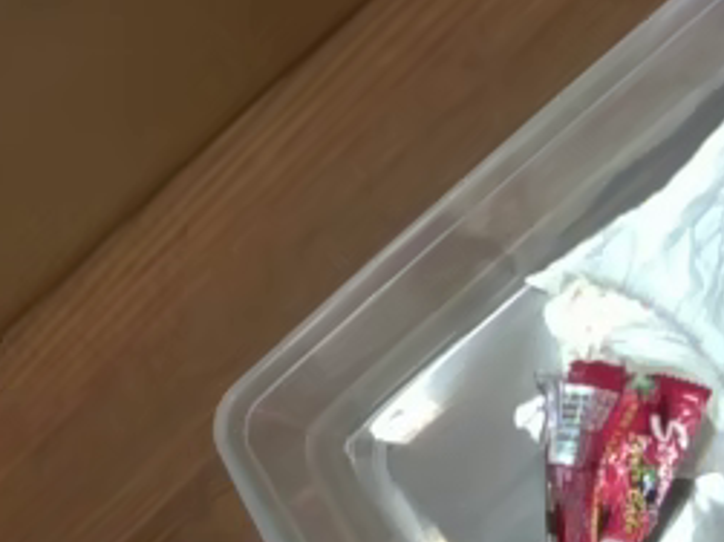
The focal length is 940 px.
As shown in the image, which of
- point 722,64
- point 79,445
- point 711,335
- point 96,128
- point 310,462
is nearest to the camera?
point 711,335

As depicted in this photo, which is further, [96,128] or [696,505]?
[96,128]

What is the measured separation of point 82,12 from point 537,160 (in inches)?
8.73

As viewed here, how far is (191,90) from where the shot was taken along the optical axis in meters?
0.510

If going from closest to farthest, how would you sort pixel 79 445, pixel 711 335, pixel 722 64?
pixel 711 335 → pixel 722 64 → pixel 79 445

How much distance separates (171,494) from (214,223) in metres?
0.152

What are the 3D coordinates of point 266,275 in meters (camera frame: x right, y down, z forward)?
(-0.051, 0.003, 0.509)

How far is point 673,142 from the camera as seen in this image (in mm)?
426

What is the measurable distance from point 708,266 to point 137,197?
1.047 feet

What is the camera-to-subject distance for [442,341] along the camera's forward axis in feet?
1.490

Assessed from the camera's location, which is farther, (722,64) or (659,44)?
(722,64)

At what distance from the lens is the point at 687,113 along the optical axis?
0.425m

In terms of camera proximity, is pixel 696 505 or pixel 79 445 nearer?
pixel 696 505

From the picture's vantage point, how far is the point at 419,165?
49.0 centimetres

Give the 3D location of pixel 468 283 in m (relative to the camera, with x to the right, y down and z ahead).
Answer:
(0.050, 0.007, 0.441)

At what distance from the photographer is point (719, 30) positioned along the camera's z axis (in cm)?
37.0

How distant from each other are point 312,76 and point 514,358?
7.90 inches

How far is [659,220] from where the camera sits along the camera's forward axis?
415 millimetres

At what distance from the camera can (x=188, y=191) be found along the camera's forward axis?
0.545 metres

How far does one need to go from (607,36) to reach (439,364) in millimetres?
181

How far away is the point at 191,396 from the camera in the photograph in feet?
1.668

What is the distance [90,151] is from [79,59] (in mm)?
62

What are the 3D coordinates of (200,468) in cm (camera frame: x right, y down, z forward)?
(-8.6, 10.6, 49.4)
